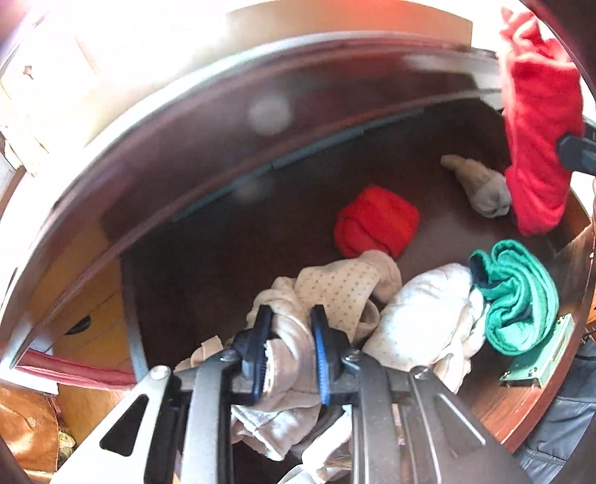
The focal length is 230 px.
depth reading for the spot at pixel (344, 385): 6.2 cm
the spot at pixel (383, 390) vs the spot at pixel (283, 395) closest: the spot at pixel (383, 390)
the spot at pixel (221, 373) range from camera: 6.4 cm
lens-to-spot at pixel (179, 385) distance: 5.9 cm
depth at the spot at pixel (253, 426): 8.3 cm
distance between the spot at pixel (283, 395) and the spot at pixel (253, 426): 2.8 cm
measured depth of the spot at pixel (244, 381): 6.7 cm
